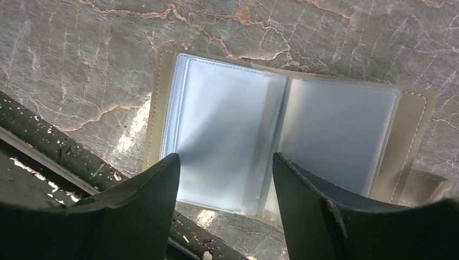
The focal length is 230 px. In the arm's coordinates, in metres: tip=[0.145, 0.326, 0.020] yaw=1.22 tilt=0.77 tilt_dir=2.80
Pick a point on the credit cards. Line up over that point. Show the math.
Credit cards: pixel (341, 136)
Going straight down, the gripper lands at: (226, 157)
Gap right in the picture ≈ 0.064 m
Gap up in the picture ≈ 0.016 m
Picture right, in the arm's axes = (cos(yaw), sin(yaw)) = (cos(1.22), sin(1.22)) = (0.344, 0.939)
Picture up, in the arm's axes = (-sin(yaw), cos(yaw)) = (-0.939, 0.344)
Move = gap right × picture right + gap up × picture up = 0.064 × (0.344, 0.939) + 0.016 × (-0.939, 0.344) = (0.007, 0.066) m
Target = tip + move = (0.145, 0.326) + (0.007, 0.066) = (0.152, 0.392) m
Distance to move = √(0.007² + 0.066²) = 0.066 m
Already lined up (within 0.02 m)? 0.066 ≥ 0.02, so no
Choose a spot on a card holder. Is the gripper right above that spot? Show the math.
Card holder: pixel (413, 136)
Going straight down, the gripper lands at: (226, 157)
Gap right in the picture ≈ 0.127 m
Gap up in the picture ≈ 0.012 m
Picture right, in the arm's axes = (cos(yaw), sin(yaw)) = (cos(1.22), sin(1.22)) = (0.344, 0.939)
Picture up, in the arm's axes = (-sin(yaw), cos(yaw)) = (-0.939, 0.344)
Move = gap right × picture right + gap up × picture up = 0.127 × (0.344, 0.939) + 0.012 × (-0.939, 0.344) = (0.032, 0.123) m
Target = tip + move = (0.145, 0.326) + (0.032, 0.123) = (0.177, 0.449) m
Distance to move = √(0.032² + 0.123²) = 0.127 m
Lined up (within 0.02 m)? 0.127 ≥ 0.02, so no
